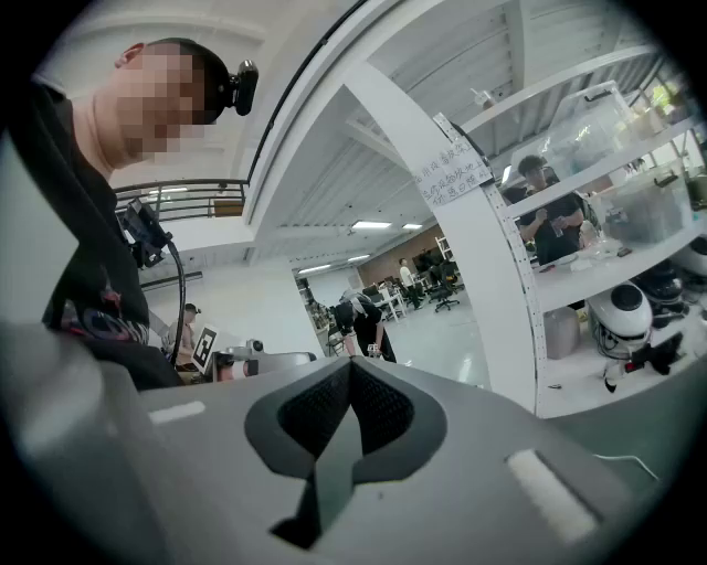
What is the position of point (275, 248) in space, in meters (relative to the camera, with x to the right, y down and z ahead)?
(-1.764, -0.673, 3.504)

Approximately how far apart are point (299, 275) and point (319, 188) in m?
2.845

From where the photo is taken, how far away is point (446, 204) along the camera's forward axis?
0.617 metres

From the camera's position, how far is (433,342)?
288.5cm

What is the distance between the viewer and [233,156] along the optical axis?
1919 millimetres

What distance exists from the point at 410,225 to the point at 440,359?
3669 millimetres

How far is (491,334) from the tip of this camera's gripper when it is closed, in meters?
0.785

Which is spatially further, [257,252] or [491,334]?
[257,252]

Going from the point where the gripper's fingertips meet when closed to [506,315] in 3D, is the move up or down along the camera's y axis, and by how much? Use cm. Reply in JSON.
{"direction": "down", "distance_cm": 9.5}

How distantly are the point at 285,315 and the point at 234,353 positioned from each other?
144.23 inches

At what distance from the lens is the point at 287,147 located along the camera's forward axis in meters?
1.256

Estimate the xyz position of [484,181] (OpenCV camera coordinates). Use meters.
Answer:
(0.500, -0.375, 0.492)

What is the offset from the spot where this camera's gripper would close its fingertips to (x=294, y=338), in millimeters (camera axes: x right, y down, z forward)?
(-1328, 1271, 3373)

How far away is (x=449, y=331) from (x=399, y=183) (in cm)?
302.6

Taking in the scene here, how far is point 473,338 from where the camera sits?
2417mm

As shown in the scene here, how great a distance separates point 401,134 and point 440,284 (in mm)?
4747

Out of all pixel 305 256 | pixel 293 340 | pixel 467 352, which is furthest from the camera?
pixel 305 256

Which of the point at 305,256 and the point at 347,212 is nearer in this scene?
the point at 347,212

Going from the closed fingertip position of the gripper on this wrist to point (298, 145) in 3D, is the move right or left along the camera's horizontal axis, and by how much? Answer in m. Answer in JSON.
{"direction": "left", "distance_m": 0.466}

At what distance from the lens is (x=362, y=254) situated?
520.8 cm

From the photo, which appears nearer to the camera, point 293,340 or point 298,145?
point 298,145

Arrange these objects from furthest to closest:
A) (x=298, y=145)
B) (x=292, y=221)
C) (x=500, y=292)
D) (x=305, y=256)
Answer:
(x=305, y=256), (x=292, y=221), (x=298, y=145), (x=500, y=292)

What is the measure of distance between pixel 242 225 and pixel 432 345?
3889mm

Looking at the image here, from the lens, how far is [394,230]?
4.613m

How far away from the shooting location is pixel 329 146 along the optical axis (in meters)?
1.561

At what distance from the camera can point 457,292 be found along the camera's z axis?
4486 mm

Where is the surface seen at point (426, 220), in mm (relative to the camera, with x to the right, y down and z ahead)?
(2282, -1852, 4858)
